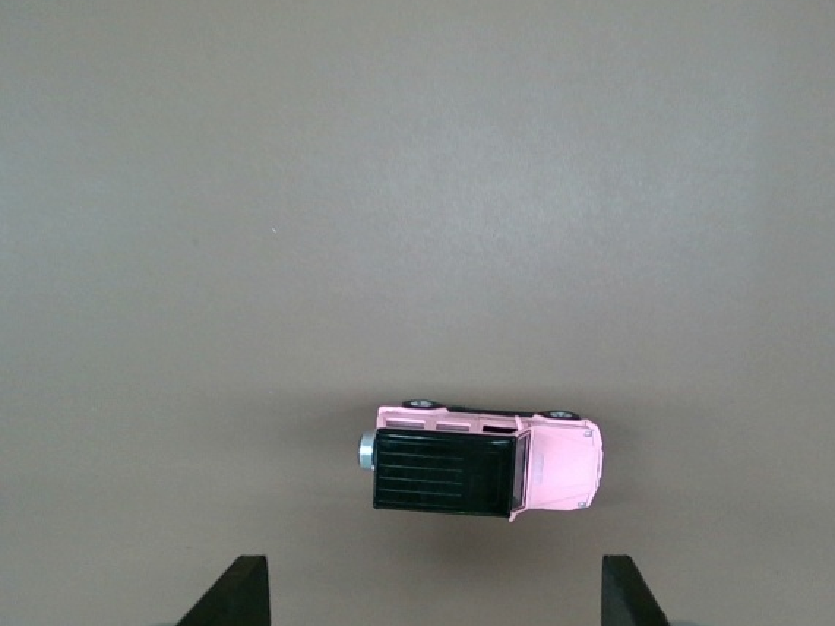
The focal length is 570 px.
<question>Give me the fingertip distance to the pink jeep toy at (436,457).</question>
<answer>The straight-line distance between the gripper tips and the pink jeep toy at (436,457) is 12.2 centimeters.</answer>
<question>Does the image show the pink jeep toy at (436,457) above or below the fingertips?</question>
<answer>The pink jeep toy at (436,457) appears above the fingertips in the image.</answer>
